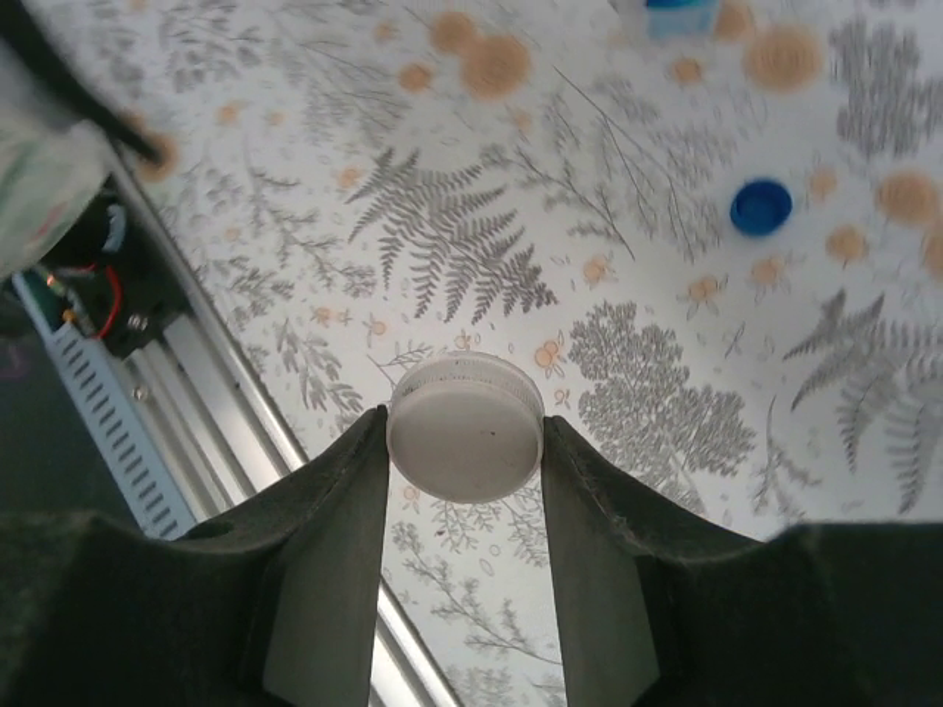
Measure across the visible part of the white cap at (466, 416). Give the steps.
True size ≈ 3.9 cm
Opposite edges: (466, 352), (466, 503)
Apparent size = 503 - 352 = 151 px
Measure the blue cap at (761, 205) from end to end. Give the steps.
True size ≈ 3.2 cm
Opposite edges: (761, 178), (761, 236)
Apparent size = 236 - 178 = 58 px
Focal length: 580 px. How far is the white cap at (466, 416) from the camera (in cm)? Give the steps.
Depth = focal length · true size / apparent size = 580 · 3.9 / 151 = 15.0 cm
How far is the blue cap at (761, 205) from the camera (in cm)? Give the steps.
Depth = focal length · true size / apparent size = 580 · 3.2 / 58 = 32.0 cm
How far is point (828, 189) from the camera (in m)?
0.322
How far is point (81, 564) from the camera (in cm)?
3.3
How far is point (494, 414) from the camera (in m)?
0.134
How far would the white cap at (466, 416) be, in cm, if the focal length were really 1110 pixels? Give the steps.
Depth = focal length · true size / apparent size = 1110 · 3.9 / 151 = 28.7 cm
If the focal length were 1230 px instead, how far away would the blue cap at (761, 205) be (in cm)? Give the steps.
Depth = focal length · true size / apparent size = 1230 · 3.2 / 58 = 67.9 cm
